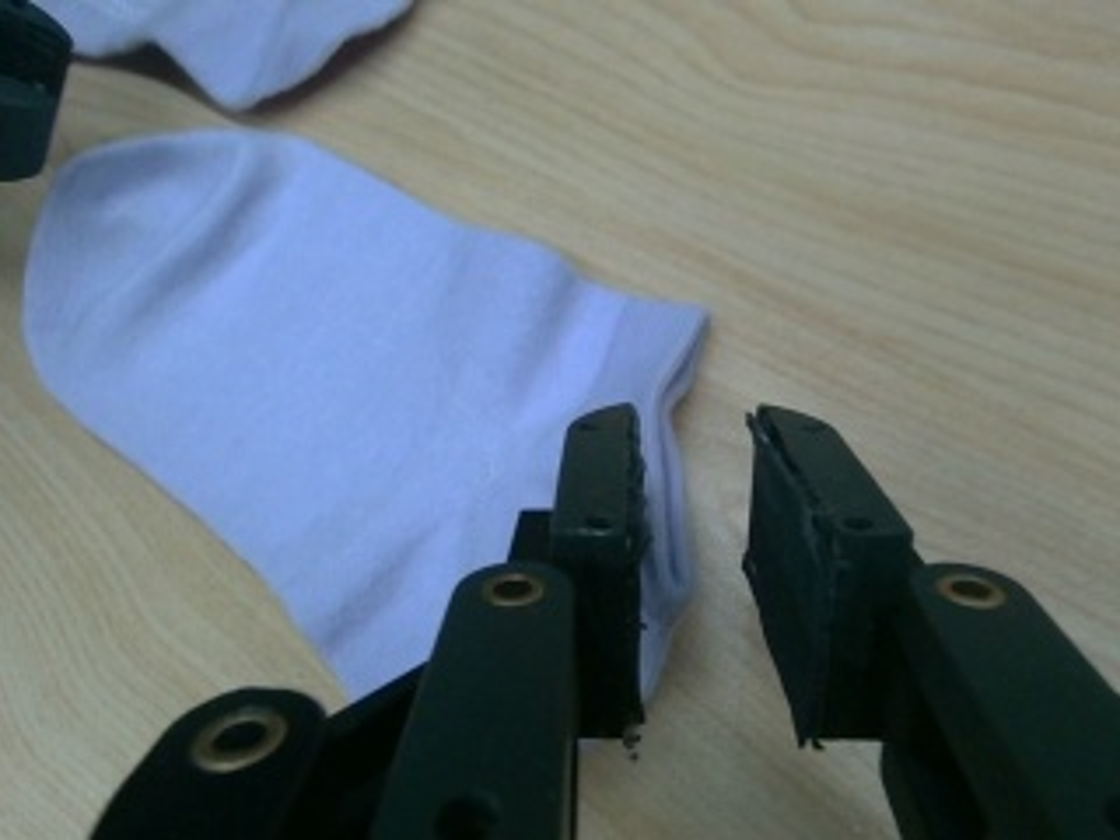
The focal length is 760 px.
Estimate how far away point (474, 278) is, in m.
0.160
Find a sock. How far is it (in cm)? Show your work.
Location: (334, 355)
Edges: (282, 600), (445, 217)
Span in pixels = √((445 - 282)² + (600 - 217)²) = 416 px
Real span ≈ 8.8 cm
Distance from the camera = focal length × real span / span in pixels = 760 × 8.8 / 416 = 16.1 cm
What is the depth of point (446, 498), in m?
0.130
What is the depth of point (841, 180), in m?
0.162
